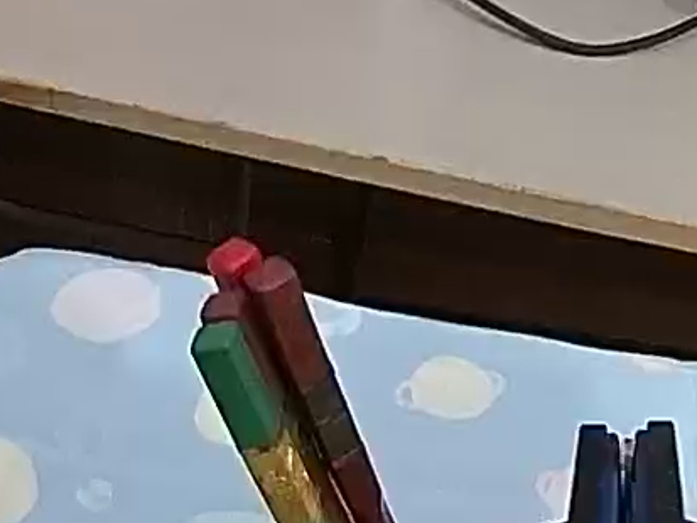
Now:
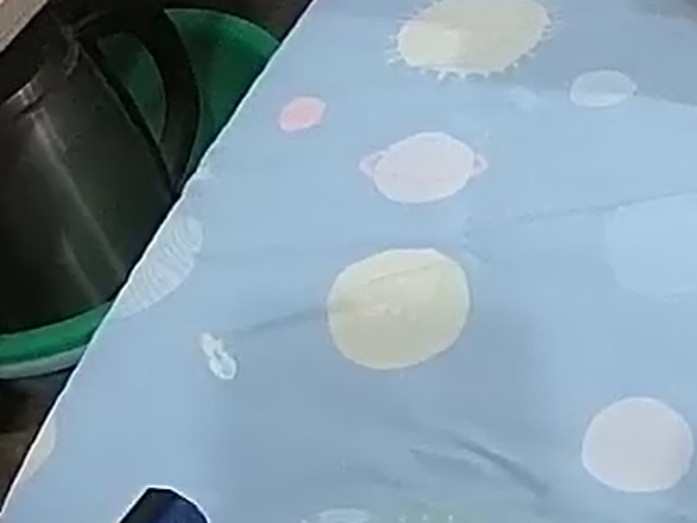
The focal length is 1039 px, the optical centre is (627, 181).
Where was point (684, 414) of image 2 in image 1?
out of view
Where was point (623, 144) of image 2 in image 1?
out of view
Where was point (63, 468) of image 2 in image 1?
out of view
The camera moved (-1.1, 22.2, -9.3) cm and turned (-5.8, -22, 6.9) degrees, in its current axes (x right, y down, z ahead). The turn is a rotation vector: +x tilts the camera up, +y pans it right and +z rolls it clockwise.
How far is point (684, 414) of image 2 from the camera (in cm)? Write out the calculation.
Same point in image 1: out of view, so can't triangulate
Depth by eye: about 28.1 cm
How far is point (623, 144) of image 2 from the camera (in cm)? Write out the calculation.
Same point in image 1: out of view, so can't triangulate
Depth by eye: about 36.3 cm
